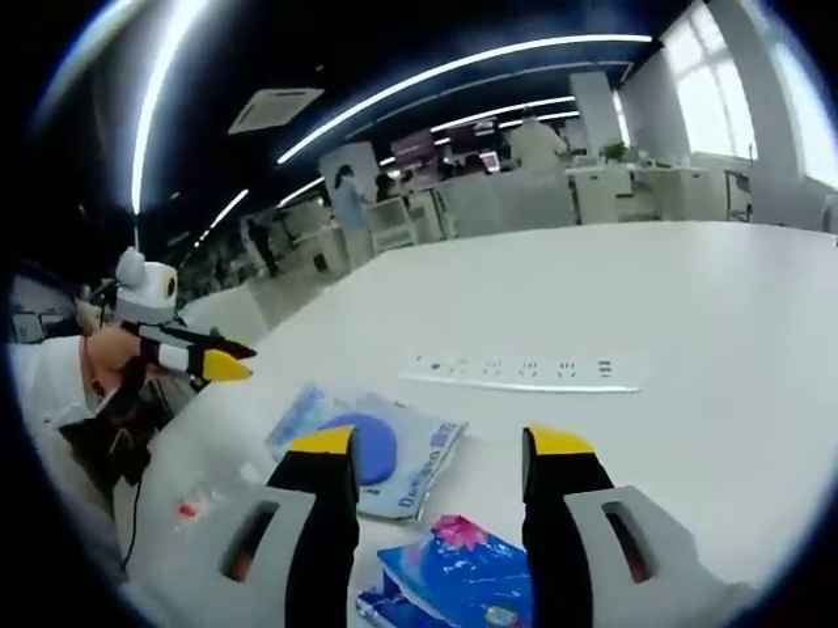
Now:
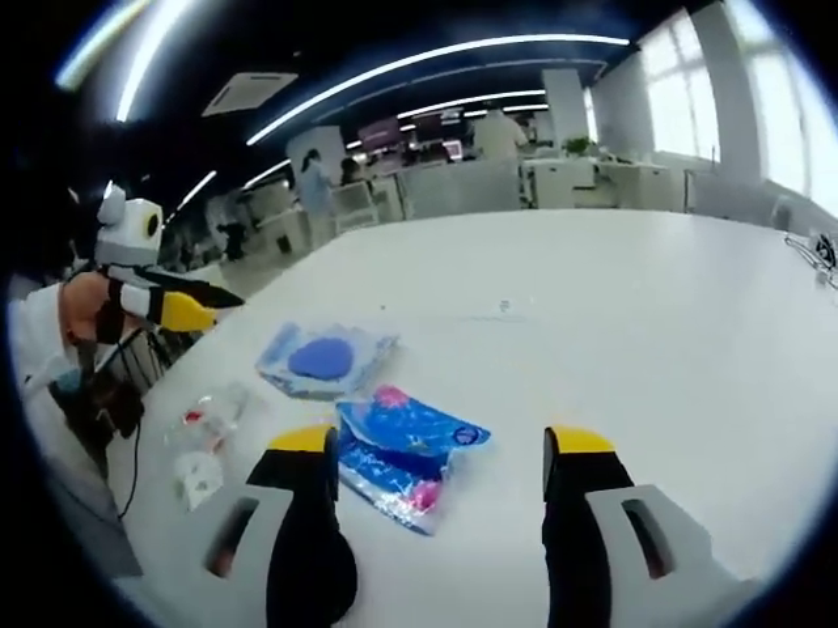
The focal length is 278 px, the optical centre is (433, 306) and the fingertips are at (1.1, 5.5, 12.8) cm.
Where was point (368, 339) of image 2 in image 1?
[417, 423]
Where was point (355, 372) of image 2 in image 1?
[404, 480]
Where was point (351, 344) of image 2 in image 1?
[393, 426]
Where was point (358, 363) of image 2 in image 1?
[405, 461]
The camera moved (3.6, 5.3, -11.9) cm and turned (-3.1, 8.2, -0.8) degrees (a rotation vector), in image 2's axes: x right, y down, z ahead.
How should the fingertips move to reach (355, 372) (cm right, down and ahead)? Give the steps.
Same point in image 1: (404, 480)
Lens distortion: too large to triangulate
Depth ≈ 31.3 cm
Right of the camera ≈ -9.2 cm
Down from the camera ≈ 7.8 cm
Offset = (right, down, depth) - fingertips = (-9.2, 7.8, 31.3) - (1.1, 5.5, 12.8) = (-10.3, 2.3, 18.5) cm
Is that point where the fingertips would close? no
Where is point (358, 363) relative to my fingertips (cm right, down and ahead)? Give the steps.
Same point in image 1: (405, 461)
Lens distortion: too large to triangulate
Depth ≈ 33.0 cm
Right of the camera ≈ -9.3 cm
Down from the camera ≈ 7.0 cm
Offset = (right, down, depth) - fingertips = (-9.3, 7.0, 33.0) - (1.1, 5.5, 12.8) = (-10.4, 1.5, 20.2) cm
Is that point where the fingertips would close? no
